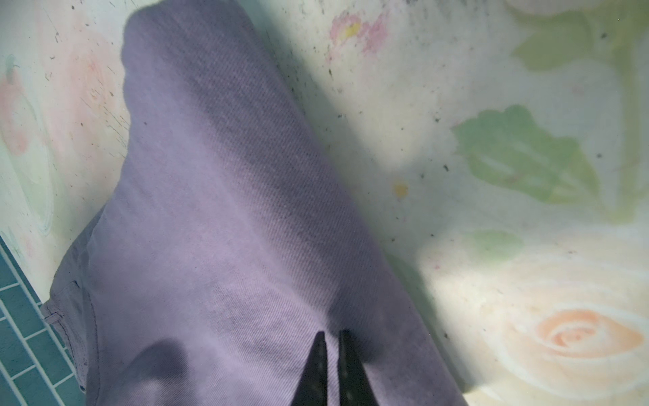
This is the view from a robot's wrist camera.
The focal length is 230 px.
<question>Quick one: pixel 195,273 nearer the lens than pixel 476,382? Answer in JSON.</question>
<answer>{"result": false}</answer>
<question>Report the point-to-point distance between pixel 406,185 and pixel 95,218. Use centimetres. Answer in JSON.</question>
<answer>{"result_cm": 34.6}</answer>
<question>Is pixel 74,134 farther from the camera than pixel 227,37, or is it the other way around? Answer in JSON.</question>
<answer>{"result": "pixel 74,134"}</answer>
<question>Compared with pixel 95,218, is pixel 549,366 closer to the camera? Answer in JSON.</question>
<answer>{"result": true}</answer>
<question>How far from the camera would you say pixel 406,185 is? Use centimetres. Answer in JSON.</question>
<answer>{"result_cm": 11.2}</answer>
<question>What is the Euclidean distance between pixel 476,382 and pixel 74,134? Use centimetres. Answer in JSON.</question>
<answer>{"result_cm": 40.3}</answer>
